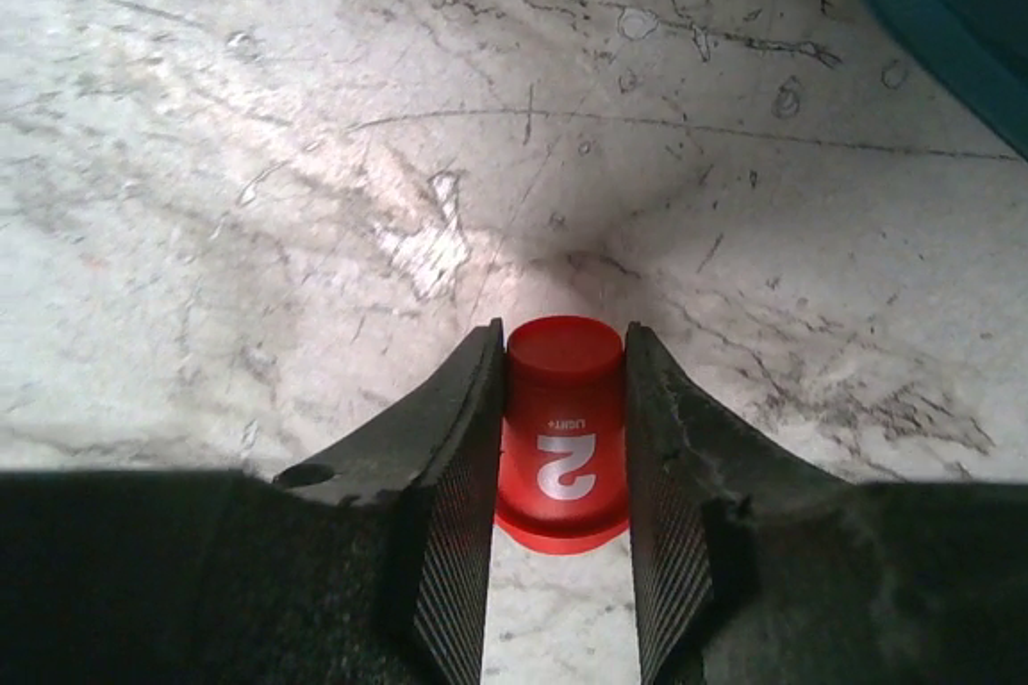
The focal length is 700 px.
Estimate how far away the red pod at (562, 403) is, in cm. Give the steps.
Actual size: about 4.6 cm
Opposite edges: (562, 316), (562, 553)
Size in the image = 553 - 316 = 237 px
Distance = focal length * actual size / size in the image = 700 * 4.6 / 237 = 13.6 cm
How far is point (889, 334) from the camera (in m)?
0.179
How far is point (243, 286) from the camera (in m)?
0.171
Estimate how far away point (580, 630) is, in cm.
24.3
